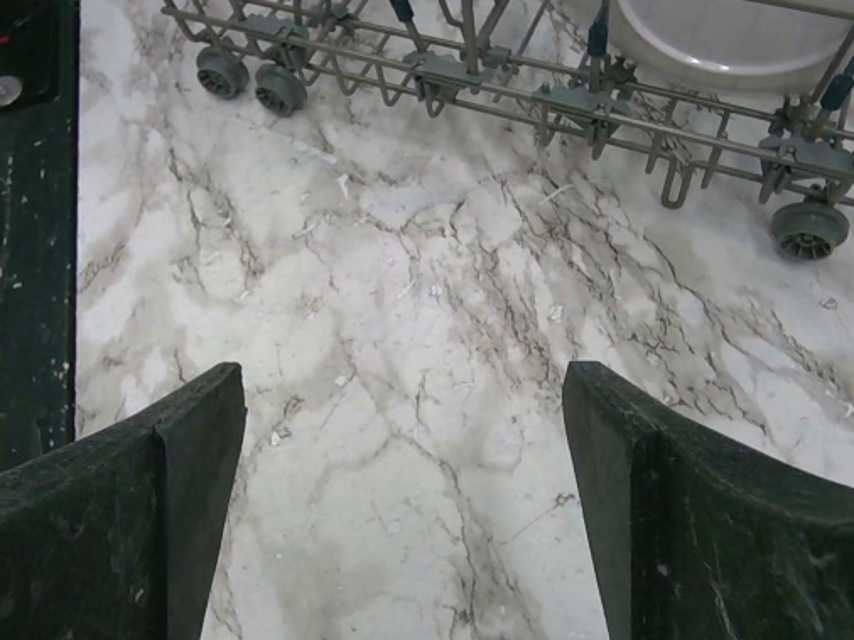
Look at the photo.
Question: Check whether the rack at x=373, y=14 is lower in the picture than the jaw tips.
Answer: no

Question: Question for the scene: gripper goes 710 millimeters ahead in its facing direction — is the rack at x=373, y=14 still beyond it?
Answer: no

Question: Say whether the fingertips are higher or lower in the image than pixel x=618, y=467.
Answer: higher

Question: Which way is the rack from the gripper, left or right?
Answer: left

